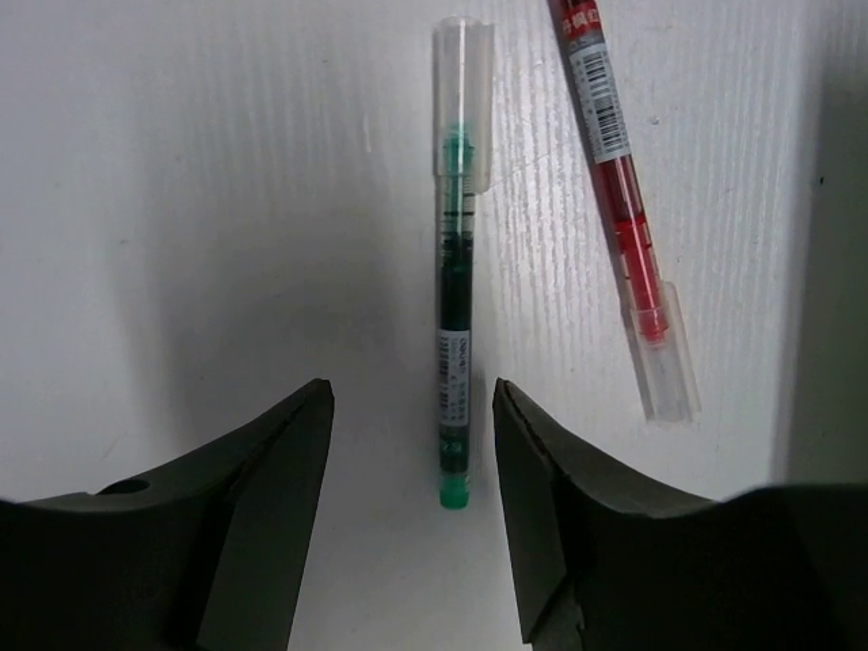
> Is the thin green pen at 463,40 positioned to the left or right of the gripper in this frame?
Options: right | left
right
> Along the line the hand is pointing, how far ahead of the fingertips does the thin green pen at 463,40 lie?
Options: 0.8 in | 1.5 in | 2.8 in
2.8 in
